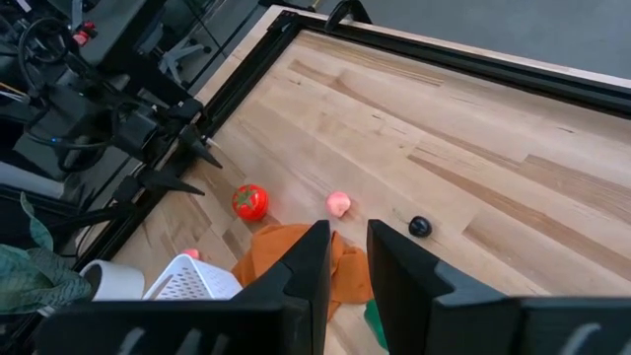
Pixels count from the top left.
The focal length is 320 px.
Q: To group a napkin with the white perforated plastic container at (x=209, y=280), which side of the photo, right or left, should it be placed on?
A: Left
Q: Because of the white perforated plastic container at (x=209, y=280), which side of the frame is the risky lane, right or left?
A: Left
